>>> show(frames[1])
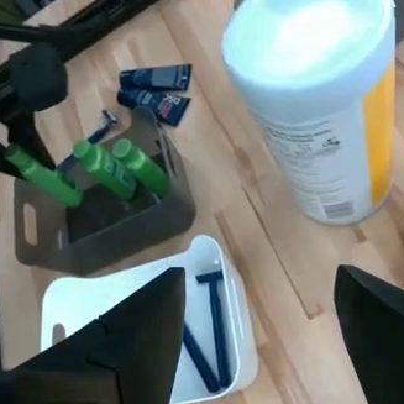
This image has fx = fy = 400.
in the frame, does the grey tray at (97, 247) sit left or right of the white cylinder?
Left.

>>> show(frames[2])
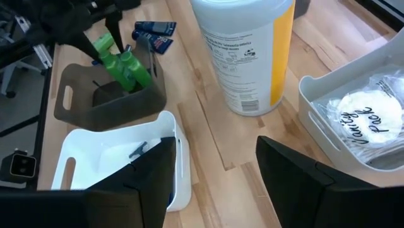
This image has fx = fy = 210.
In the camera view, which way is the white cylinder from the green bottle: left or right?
Right.

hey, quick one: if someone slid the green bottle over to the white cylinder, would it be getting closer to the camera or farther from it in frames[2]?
Closer.

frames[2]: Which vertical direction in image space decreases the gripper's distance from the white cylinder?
Up.

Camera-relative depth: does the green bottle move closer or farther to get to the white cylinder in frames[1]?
Closer.

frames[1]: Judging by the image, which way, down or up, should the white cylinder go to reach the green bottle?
Down.

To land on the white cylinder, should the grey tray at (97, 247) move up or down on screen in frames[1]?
Up.

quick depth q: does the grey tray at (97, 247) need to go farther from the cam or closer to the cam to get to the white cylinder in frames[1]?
Closer.

